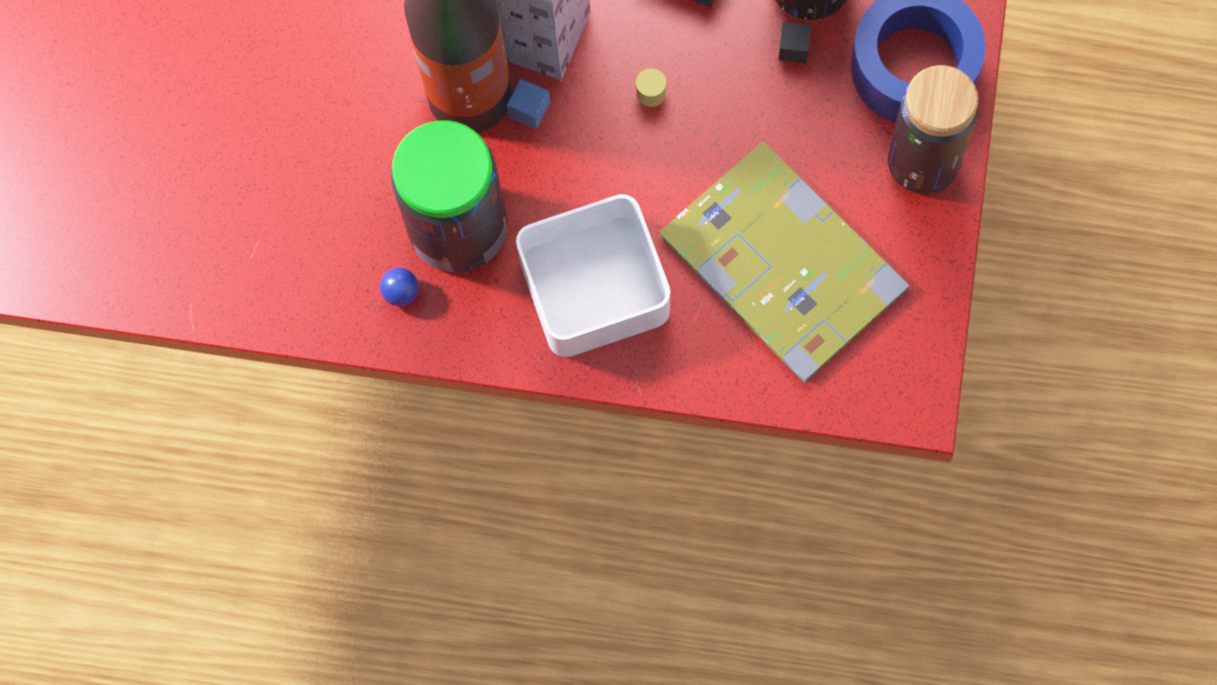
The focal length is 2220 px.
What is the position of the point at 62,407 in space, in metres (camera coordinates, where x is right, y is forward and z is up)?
(-0.669, 2.721, -0.079)

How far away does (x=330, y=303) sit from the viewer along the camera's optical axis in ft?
6.390

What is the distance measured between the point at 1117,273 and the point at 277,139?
1.188m

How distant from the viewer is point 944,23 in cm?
197.8

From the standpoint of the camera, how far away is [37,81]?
201.7cm

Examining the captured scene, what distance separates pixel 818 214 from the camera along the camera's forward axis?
6.395 feet

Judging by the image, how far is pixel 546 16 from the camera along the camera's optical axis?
6.174 feet

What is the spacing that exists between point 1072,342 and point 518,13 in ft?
3.523

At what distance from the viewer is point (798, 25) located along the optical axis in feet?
6.512

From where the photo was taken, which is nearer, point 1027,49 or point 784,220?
point 784,220

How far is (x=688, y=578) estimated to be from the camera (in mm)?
2639

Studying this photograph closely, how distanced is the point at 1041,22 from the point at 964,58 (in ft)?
3.063

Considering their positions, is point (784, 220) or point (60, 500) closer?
point (784, 220)

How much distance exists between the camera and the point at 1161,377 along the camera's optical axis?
269.5 cm

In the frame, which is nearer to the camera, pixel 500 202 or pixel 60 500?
pixel 500 202

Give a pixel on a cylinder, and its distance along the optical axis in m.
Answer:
(651, 87), 1.973 m

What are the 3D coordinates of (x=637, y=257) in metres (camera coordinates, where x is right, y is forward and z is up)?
(0.026, 1.949, 0.074)

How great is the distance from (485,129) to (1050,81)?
1070mm
